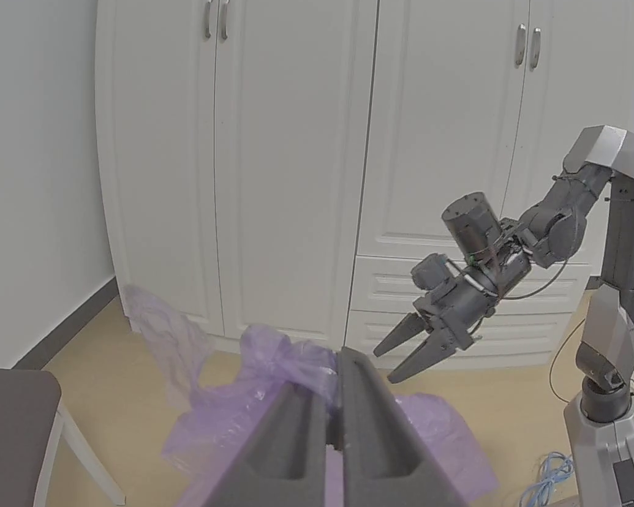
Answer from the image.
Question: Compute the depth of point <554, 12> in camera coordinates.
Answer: About 535 mm

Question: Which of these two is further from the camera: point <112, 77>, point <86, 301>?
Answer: Point <86, 301>

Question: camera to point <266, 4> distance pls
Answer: About 601 mm

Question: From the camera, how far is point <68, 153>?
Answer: About 900 mm

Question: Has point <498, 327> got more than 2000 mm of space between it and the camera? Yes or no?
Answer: No

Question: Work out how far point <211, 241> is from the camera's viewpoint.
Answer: About 903 mm

